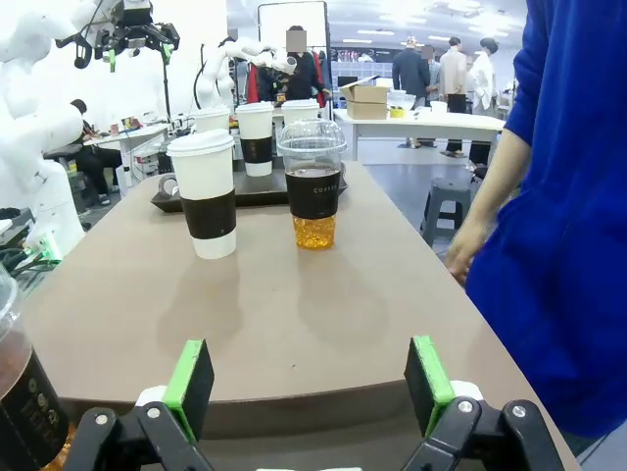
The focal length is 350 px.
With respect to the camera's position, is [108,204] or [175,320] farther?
[108,204]

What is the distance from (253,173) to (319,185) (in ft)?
1.34

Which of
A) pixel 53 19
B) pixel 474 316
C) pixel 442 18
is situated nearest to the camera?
pixel 474 316

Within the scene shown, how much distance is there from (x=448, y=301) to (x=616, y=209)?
0.715 feet

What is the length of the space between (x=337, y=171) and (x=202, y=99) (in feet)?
6.88

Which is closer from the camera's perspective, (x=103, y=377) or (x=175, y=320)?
(x=103, y=377)

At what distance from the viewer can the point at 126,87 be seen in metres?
2.05

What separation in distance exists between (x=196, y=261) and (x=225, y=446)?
304mm

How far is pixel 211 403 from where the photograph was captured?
0.769ft

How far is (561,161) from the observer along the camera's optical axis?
0.32 metres

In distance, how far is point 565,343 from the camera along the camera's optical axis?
1.083ft

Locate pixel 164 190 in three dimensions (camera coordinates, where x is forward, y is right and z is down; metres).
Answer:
(0.704, -0.319, -0.117)

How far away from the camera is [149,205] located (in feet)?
2.29

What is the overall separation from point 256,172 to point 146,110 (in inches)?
77.65

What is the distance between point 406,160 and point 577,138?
13.390ft

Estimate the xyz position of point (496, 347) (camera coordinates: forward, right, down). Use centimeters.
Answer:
(31.0, 18.0, 10.0)

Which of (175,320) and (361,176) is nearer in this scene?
(175,320)

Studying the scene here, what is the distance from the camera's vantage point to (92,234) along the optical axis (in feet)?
1.93

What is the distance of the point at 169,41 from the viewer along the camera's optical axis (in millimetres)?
498

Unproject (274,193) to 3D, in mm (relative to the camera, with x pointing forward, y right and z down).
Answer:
(648, -72, -96)

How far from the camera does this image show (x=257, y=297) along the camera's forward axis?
1.325ft

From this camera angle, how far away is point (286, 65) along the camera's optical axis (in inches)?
93.52

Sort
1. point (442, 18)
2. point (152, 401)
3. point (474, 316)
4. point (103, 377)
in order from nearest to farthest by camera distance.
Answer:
point (152, 401) < point (103, 377) < point (474, 316) < point (442, 18)
